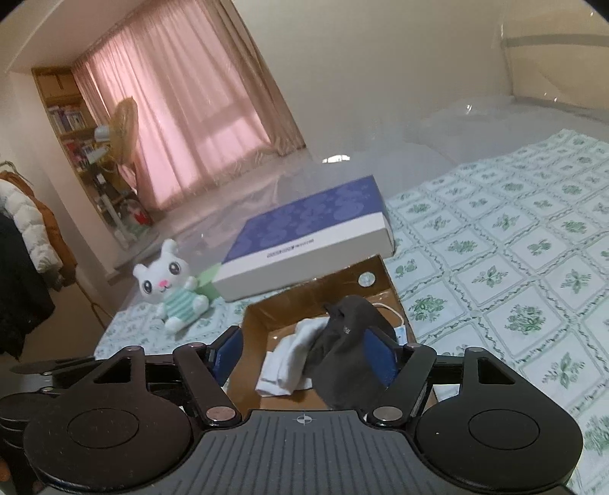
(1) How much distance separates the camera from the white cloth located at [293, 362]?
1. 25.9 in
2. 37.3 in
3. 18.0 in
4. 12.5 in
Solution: 4. 12.5 in
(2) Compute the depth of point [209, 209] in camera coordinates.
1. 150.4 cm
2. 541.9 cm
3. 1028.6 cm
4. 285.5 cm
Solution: 1. 150.4 cm
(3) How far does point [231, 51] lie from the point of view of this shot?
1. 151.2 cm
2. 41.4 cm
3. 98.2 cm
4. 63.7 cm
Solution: 1. 151.2 cm
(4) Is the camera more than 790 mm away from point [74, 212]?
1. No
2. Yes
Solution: 2. Yes
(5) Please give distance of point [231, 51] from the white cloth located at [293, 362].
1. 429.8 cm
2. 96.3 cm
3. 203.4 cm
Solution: 3. 203.4 cm
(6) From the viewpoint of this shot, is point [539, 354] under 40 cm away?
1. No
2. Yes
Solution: 2. Yes
